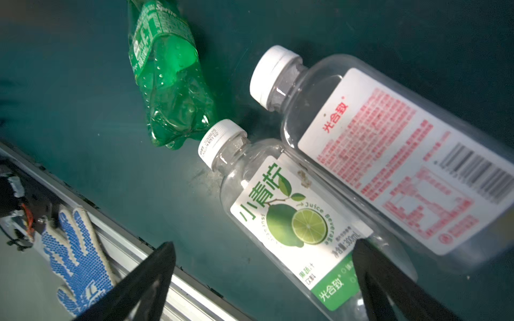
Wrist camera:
(1) Viewed upside down, would the lime-picture label at (292, 222) look higher in the photo than the white red-printed label at (375, 155)?
(A) yes
(B) no
Solution: A
(2) From the camera's perspective, is 'to the right of the lime-picture label at (292, 222)' a wrong description of where the green bottle at (166, 83) is?
(A) yes
(B) no
Solution: A
(3) If the gripper ignored the item closer to the image's bottom edge, which of the lime-picture label at (292, 222) or the green bottle at (166, 83) would it pick?
(A) the lime-picture label
(B) the green bottle
Solution: B
